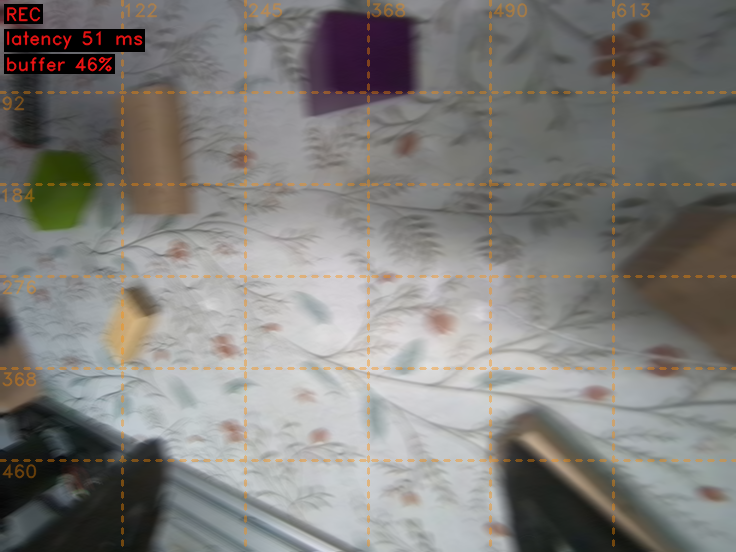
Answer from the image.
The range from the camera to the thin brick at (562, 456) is 6 inches.
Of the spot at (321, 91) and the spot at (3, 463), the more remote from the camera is the spot at (3, 463).
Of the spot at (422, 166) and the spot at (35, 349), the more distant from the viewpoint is the spot at (35, 349).
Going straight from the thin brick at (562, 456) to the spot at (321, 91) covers 7 inches.
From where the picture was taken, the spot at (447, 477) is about 7 inches away.
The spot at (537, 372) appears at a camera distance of 6 inches.
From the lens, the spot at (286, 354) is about 8 inches away.
